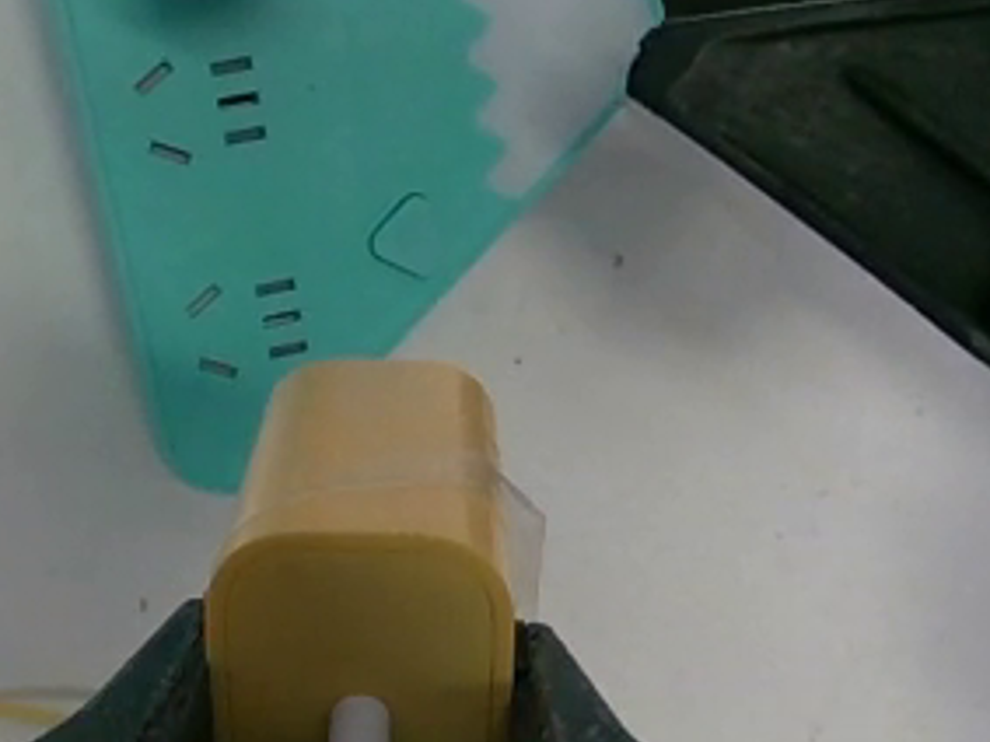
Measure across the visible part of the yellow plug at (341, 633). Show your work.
Actual span ≈ 2.8 cm
Edges: (208, 633), (512, 633)
Apparent span = 512 − 208 = 304 px
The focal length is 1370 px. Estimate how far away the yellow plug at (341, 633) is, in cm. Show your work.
Depth = focal length × actual span / apparent span = 1370 × 2.8 / 304 = 12.6 cm
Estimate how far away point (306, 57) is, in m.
0.253
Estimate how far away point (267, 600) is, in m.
0.126
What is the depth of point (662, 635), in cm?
38.1
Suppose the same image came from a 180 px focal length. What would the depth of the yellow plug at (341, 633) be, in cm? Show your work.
Depth = focal length × actual span / apparent span = 180 × 2.8 / 304 = 1.7 cm
